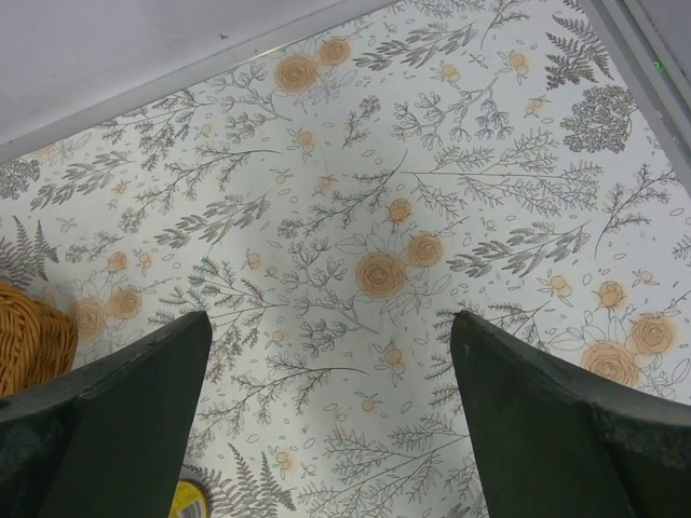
**I want the one farther from the camera, point 53,150 or point 491,261.**
Point 53,150 is further away.

**When you look at this photo, can you tell me which of the two, point 488,311 or point 542,371, is positioned farther away from the camera that took it?**
The farther one is point 488,311.

**Distance of point 146,83 from camera < 0.21m? Answer yes or no.**
No.

**Distance between point 146,83 and point 532,216 please
Report lengths in meters.**
The distance is about 0.377m.

**Where along the depth axis is point 532,216, counting from the camera? Report lengths in meters.**
I'd estimate 0.376m.

**Estimate how far from the lens point 3,256 is. Report lengths in meters.**
0.424m or so.

